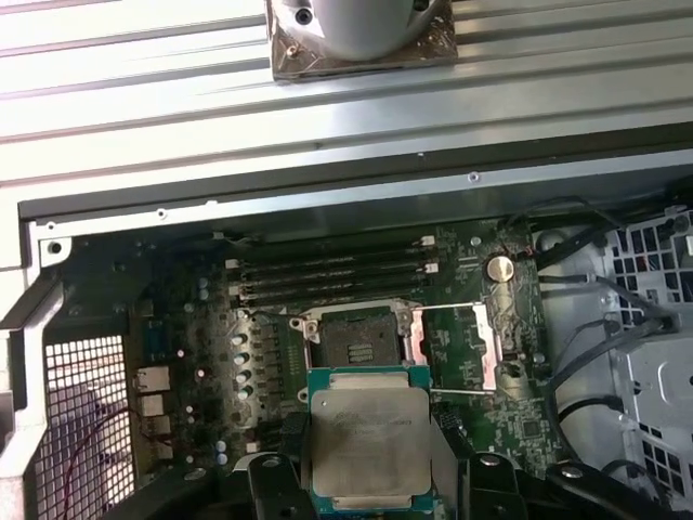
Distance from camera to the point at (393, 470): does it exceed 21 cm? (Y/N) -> N
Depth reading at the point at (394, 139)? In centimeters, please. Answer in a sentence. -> Measured from the camera, the point at (394, 139) is 36.2 cm away.
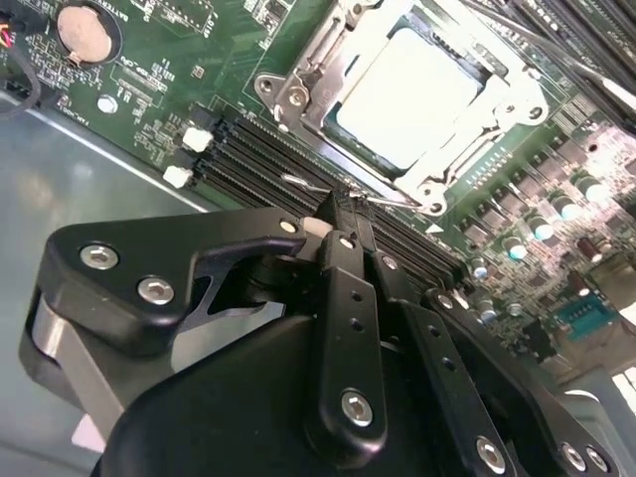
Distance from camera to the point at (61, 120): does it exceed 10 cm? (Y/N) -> Y
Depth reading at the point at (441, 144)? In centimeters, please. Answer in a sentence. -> Measured from the camera, the point at (441, 144) is 16.2 cm away.
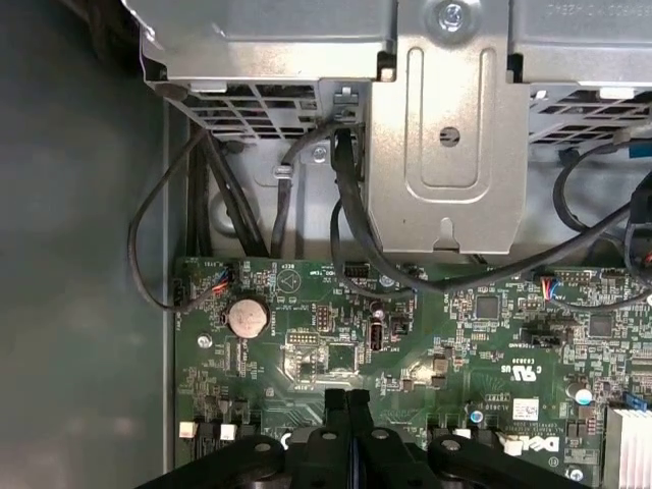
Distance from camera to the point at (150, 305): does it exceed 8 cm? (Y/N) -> Y
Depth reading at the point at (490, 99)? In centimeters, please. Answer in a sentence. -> Measured from the camera, the point at (490, 99) is 12.2 cm away.
